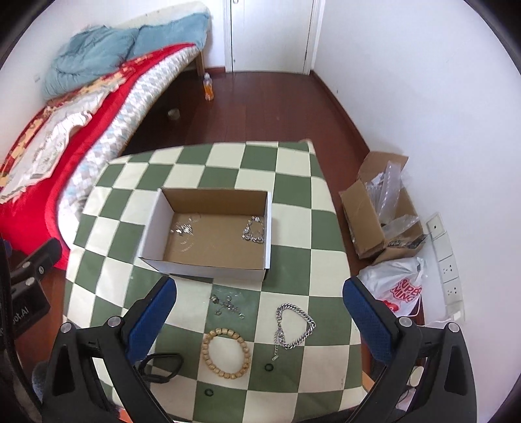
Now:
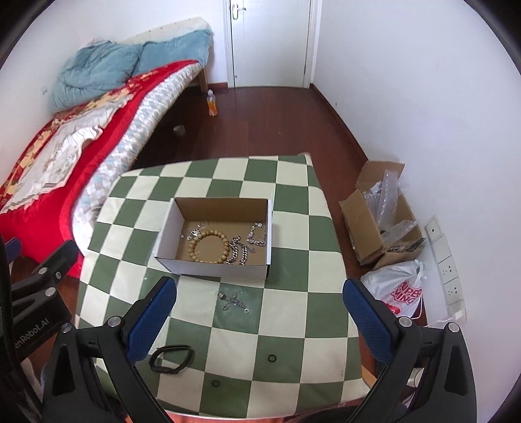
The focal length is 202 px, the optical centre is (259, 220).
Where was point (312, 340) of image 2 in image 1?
[312, 348]
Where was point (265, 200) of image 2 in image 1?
[265, 192]
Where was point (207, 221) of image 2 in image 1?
[199, 214]
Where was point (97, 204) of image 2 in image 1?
[83, 195]
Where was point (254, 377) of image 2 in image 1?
[250, 386]
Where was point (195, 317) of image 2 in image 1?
[186, 322]
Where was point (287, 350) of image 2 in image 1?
[285, 359]
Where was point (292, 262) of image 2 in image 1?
[292, 262]
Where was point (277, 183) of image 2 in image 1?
[276, 172]
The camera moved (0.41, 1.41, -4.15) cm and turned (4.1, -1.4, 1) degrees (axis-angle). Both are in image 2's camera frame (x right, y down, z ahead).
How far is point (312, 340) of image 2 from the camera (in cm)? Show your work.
Same point in image 1: (312, 348)
Lens distortion: too large to triangulate
Depth by eye ≈ 27.7 cm
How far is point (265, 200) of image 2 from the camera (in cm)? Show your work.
Same point in image 1: (265, 192)
Lens distortion: small
With the camera's turn undone = (265, 192) rotated by (-4.1, 1.4, -1) degrees = (270, 206)
Shift in y = 206 - 200 = 6 px, too small to triangulate
Depth by eye ≈ 34.6 cm
